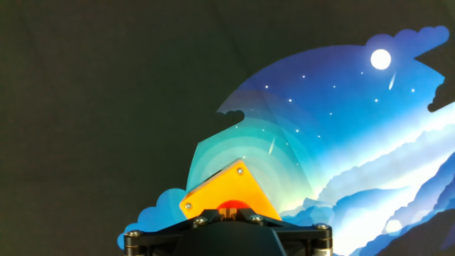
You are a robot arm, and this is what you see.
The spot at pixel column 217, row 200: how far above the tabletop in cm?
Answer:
It's 5.9 centimeters up.
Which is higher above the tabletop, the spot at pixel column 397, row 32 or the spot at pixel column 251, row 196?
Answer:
It's the spot at pixel column 251, row 196.
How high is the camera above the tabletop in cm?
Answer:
The camera is at 35.0 centimeters.
